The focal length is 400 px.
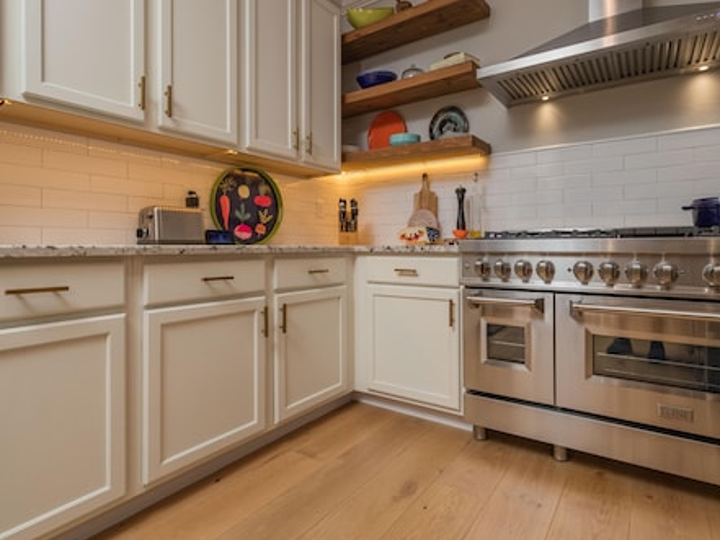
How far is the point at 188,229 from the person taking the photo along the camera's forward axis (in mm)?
1772

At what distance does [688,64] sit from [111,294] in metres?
2.42

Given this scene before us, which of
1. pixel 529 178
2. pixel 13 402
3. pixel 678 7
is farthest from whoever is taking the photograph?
pixel 529 178

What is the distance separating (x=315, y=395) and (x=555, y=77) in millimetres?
1908

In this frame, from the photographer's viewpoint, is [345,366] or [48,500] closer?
[48,500]

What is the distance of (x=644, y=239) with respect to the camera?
4.43 feet

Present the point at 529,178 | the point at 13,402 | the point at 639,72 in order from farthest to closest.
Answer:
the point at 529,178 → the point at 639,72 → the point at 13,402

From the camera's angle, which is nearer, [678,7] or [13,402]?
[13,402]

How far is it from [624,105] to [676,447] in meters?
1.51

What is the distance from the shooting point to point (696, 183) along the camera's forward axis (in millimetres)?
1663

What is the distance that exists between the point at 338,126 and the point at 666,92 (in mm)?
1710

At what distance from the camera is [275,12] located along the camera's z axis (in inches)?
78.9

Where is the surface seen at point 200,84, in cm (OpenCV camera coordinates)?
(-67, -80, 173)

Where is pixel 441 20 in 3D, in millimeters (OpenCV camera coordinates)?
(481, -1453, 2208)

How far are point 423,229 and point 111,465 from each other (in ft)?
5.60

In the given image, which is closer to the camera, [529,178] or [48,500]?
[48,500]

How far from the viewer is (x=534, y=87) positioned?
1.90 meters

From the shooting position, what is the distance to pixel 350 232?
2768 millimetres

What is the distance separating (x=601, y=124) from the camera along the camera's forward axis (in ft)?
6.20

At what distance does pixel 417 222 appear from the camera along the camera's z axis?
247 cm

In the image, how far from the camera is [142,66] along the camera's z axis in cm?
155

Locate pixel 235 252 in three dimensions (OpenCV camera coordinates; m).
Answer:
(-0.47, -0.08, 1.62)

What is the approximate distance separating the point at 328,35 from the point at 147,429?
2189 millimetres
